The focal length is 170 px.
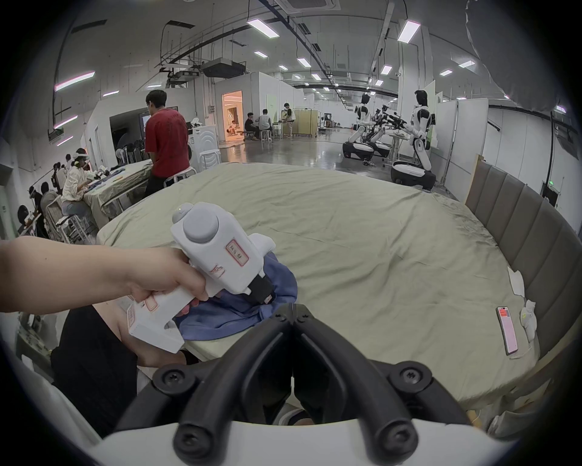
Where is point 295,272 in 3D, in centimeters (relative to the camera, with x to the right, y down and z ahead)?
(1.1, 9.2, 39.1)

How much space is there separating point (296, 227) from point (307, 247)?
0.333 feet

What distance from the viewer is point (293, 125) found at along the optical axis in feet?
21.798

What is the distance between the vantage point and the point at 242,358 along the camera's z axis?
0.193 feet

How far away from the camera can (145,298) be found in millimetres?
163

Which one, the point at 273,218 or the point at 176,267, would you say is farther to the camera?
the point at 273,218

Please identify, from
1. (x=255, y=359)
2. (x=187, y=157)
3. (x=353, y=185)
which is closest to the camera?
(x=255, y=359)

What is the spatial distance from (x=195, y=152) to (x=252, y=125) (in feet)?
15.872

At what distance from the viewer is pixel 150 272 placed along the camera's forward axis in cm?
15.6

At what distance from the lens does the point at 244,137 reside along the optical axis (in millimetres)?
6635

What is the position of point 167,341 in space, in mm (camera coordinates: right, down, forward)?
(-165, 145, 161)

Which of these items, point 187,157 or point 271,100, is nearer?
point 187,157

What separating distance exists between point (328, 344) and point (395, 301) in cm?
34.6

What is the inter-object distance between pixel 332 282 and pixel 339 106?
8.053 metres

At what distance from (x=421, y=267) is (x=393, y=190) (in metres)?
0.621

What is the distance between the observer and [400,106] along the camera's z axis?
390.2cm

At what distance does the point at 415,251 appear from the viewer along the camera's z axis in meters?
0.446

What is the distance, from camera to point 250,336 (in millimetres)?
72

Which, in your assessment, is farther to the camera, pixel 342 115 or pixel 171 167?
pixel 342 115

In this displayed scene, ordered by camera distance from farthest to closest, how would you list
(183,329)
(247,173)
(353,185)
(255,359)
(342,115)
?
1. (342,115)
2. (247,173)
3. (353,185)
4. (183,329)
5. (255,359)

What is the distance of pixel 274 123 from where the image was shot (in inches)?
253.56

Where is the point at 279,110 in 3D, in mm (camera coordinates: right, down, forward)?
(-497, -5490, 6498)

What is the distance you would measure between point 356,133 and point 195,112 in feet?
23.145
